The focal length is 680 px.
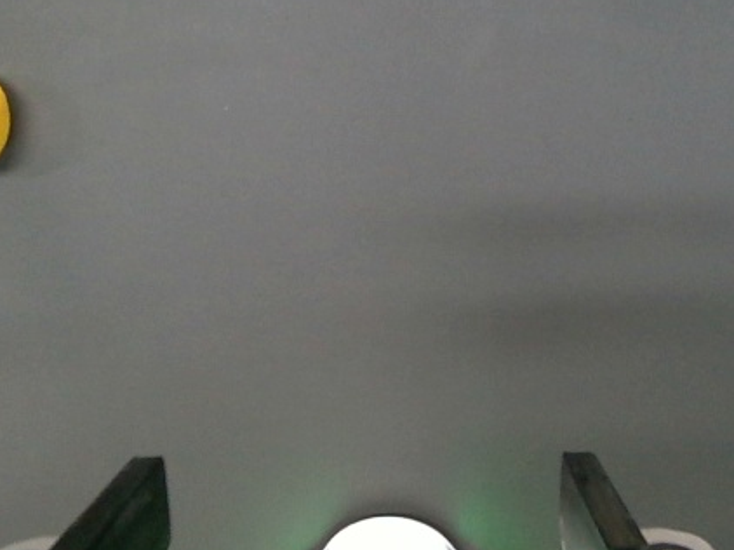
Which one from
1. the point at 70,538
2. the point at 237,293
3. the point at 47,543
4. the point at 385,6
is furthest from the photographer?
the point at 47,543

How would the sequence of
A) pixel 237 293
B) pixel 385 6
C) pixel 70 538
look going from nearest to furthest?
pixel 70 538
pixel 385 6
pixel 237 293

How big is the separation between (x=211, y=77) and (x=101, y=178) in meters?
0.130

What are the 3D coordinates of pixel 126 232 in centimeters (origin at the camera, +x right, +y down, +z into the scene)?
(-20.6, -3.7, 59.1)

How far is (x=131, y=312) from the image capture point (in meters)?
0.615

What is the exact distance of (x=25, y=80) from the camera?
0.559 meters

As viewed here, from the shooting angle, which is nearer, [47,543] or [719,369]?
[719,369]

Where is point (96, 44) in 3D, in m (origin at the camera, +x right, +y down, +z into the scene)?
(-0.217, -0.186, 0.546)

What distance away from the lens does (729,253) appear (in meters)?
0.532

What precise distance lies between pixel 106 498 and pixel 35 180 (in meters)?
0.523

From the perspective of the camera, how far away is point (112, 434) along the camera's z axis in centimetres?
65.9

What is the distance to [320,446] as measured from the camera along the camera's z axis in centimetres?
64.5

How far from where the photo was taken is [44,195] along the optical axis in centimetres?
58.8

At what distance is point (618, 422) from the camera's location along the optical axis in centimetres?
59.3

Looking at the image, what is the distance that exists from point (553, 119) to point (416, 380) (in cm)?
25.6

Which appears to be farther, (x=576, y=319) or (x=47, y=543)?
(x=47, y=543)

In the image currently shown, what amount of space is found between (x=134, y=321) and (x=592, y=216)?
16.03 inches

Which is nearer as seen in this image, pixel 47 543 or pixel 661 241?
pixel 661 241

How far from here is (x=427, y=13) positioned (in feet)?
1.643

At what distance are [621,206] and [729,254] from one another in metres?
0.099

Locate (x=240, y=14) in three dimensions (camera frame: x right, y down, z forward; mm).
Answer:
(-97, -201, 518)

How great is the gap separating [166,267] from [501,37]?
13.43 inches

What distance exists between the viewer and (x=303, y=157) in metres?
0.552
